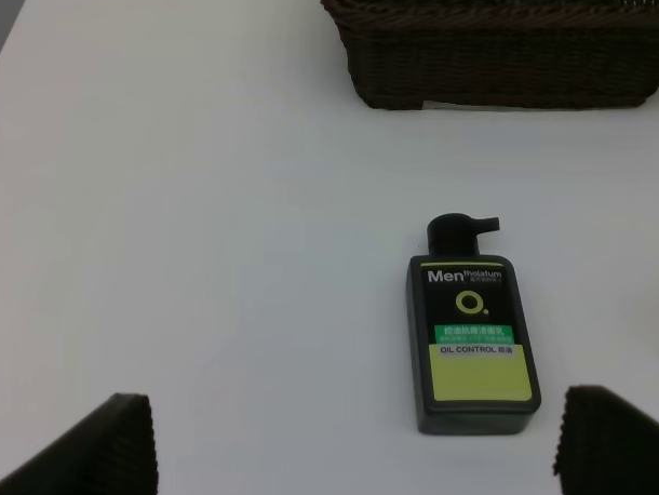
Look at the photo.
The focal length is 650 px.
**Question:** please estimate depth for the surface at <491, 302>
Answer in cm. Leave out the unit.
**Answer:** 39.1

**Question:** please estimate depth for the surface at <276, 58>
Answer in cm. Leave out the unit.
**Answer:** 58.1

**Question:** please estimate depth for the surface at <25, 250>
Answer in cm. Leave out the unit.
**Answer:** 46.4

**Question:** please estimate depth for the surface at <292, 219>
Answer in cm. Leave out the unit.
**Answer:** 47.7

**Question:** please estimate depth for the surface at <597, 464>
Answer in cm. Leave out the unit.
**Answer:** 10.7

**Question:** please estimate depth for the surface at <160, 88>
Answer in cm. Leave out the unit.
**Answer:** 56.0

